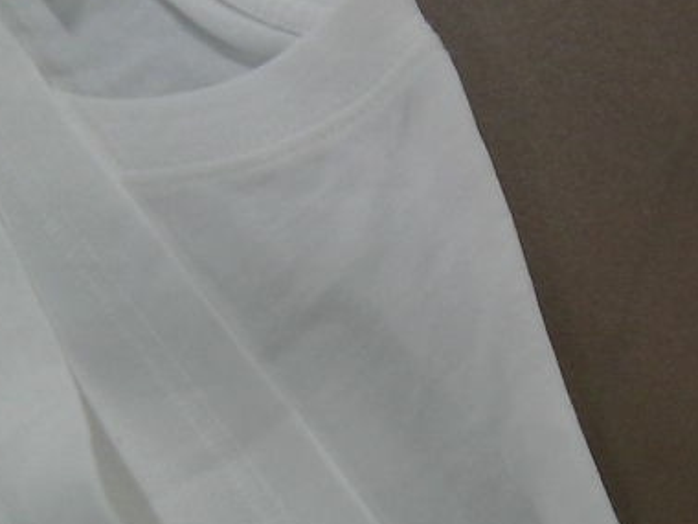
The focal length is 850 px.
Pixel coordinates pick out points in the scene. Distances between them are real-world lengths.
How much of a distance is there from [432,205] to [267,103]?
0.168ft

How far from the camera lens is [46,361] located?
223mm

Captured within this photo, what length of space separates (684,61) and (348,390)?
10.8 cm

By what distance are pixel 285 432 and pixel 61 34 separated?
12.5 centimetres

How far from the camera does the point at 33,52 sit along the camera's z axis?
0.800 feet

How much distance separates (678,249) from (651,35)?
0.051 metres

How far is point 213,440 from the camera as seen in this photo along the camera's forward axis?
0.206 m

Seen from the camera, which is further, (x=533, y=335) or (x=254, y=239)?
(x=254, y=239)

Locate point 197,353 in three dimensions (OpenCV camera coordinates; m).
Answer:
(-0.037, 0.023, 0.212)

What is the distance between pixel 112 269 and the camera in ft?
0.733

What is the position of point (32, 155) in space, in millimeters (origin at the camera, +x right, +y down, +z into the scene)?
(-83, -28, 238)

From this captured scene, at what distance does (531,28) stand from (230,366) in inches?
4.26

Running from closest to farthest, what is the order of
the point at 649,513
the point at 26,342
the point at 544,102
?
the point at 649,513
the point at 544,102
the point at 26,342

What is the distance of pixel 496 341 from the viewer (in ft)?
0.618

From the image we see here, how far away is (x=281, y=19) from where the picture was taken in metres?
0.223

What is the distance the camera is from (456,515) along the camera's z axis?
18.3 centimetres

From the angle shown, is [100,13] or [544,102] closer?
[544,102]

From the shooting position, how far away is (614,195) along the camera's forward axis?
0.188 meters

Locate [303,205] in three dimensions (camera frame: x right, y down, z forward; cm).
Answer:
(-1.1, -1.4, 21.1)

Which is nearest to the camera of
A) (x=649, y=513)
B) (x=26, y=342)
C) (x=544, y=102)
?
(x=649, y=513)

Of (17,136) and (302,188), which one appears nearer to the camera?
(302,188)

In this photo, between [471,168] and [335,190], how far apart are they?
0.110 feet

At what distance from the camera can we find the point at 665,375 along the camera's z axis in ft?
0.577
